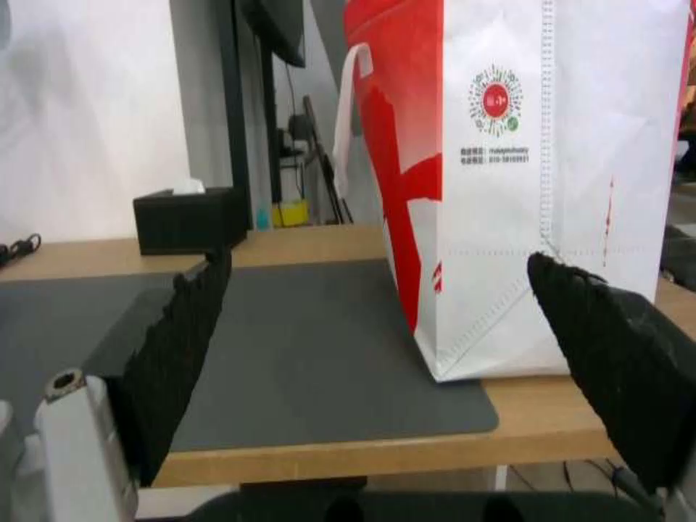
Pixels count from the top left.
Question: Let me know the depth of the spot at (423, 345).
Answer: 33.7 centimetres.

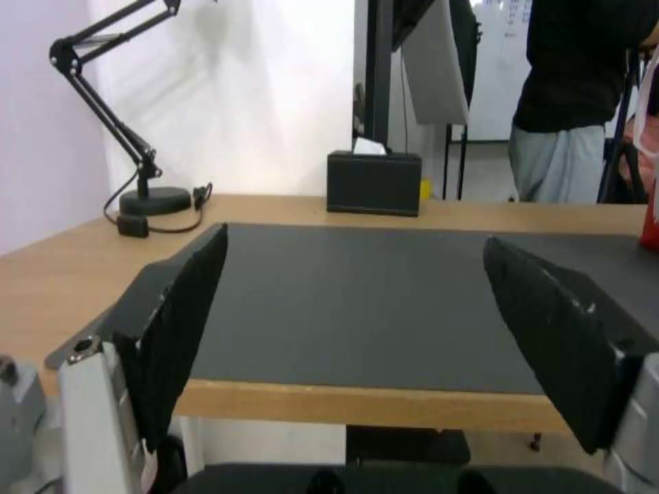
Question: Let me know the depth of the spot at (592, 233).
Answer: 57.7 centimetres.

